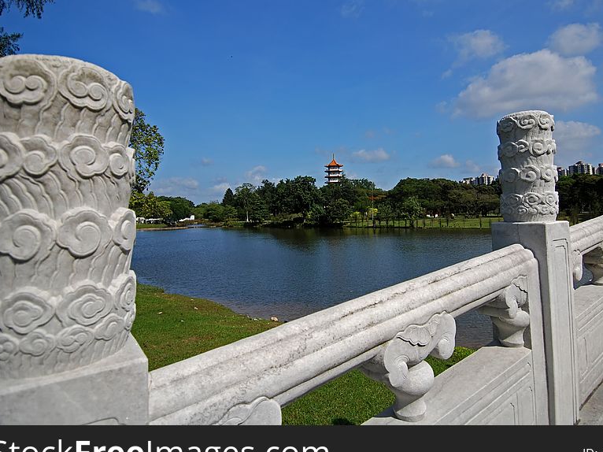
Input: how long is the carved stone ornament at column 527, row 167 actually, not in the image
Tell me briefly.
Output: around 1.4 ft
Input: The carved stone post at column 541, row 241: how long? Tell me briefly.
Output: Best guess, 3.9 ft.
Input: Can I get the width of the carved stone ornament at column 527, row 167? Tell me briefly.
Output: Looks like 0.7 ft.
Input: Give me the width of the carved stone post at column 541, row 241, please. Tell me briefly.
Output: 0.9 ft wide.
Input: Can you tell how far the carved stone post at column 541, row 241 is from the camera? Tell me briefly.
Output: 6.1 ft.
